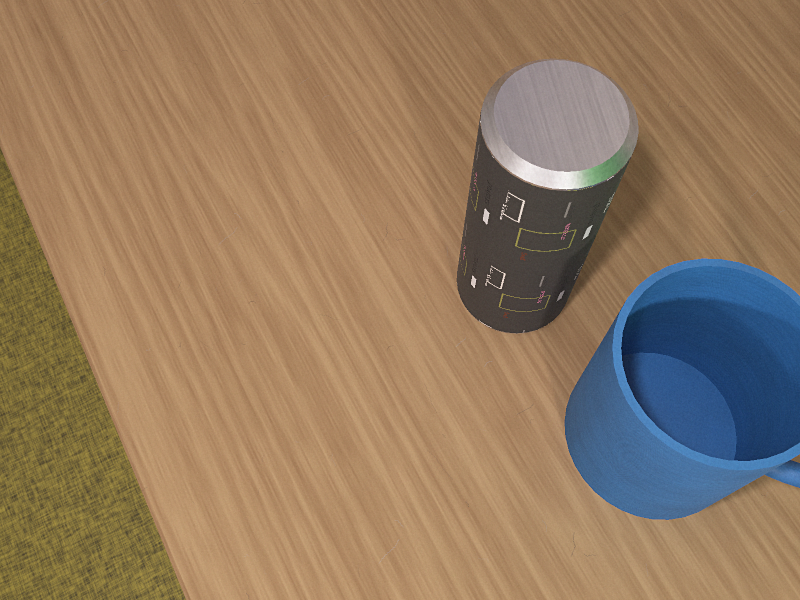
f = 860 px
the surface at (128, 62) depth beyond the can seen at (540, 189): 18.0 cm.
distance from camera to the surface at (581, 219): 30.0 cm.
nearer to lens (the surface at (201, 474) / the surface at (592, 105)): The surface at (592, 105).
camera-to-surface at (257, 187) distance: 42.9 cm.
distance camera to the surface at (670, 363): 38.8 cm.
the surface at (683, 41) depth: 46.8 cm.
